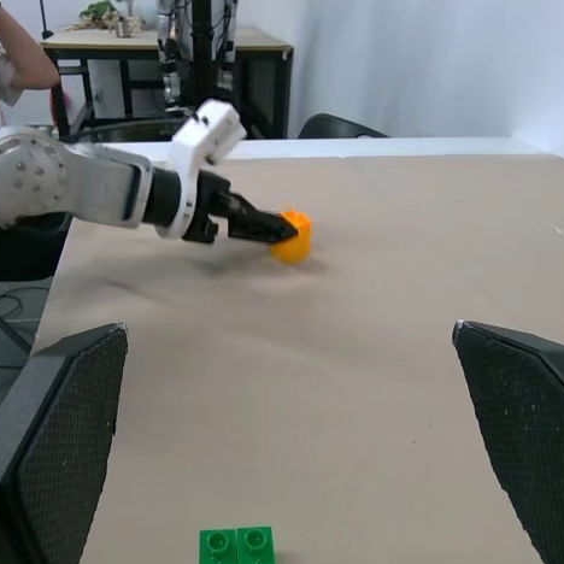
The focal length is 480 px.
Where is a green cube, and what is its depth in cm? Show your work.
Position in the image: (256, 541)
Opposite edges: (238, 553), (274, 552)
Apparent size = sqrt((274 - 238)^2 + (553 - 552)^2) = 36 px
Physical size: about 1.4 cm
Distance = focal length * physical size / apparent size = 480 * 1.4 / 36 = 18.7 cm
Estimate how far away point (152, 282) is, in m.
0.427
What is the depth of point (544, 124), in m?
0.790
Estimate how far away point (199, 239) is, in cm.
42.4
